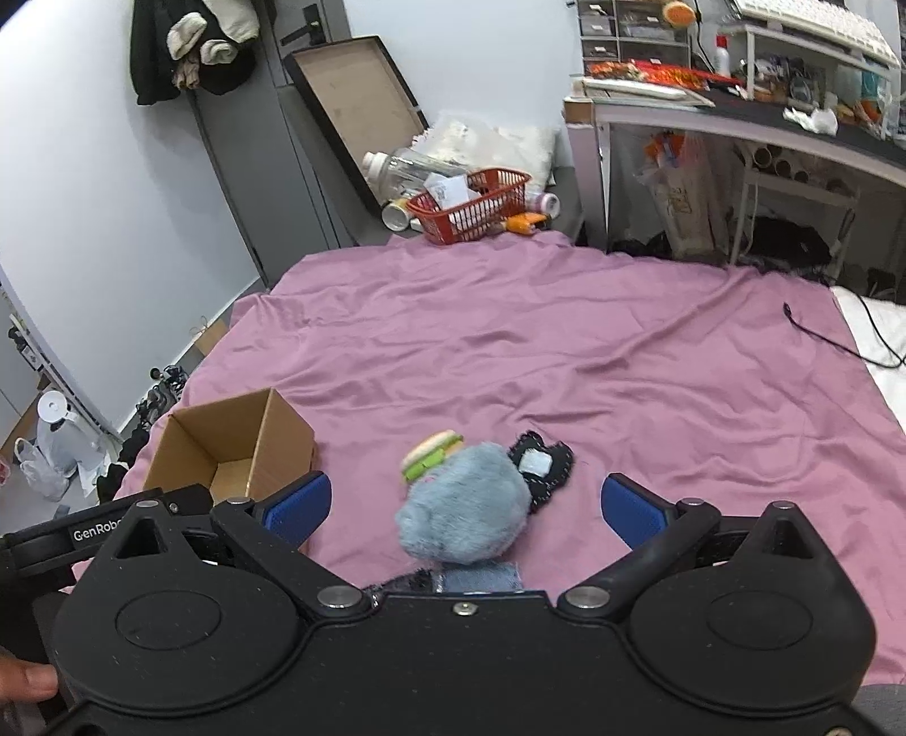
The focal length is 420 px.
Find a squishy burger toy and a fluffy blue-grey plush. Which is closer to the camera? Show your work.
Squishy burger toy: pixel (434, 453), depth: about 32.7 cm
Fluffy blue-grey plush: pixel (465, 504), depth: about 26.2 cm
Compare the depths: 26.2 < 32.7
Closer: fluffy blue-grey plush
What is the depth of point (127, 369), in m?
1.109
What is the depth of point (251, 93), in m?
1.015
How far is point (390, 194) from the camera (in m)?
0.811
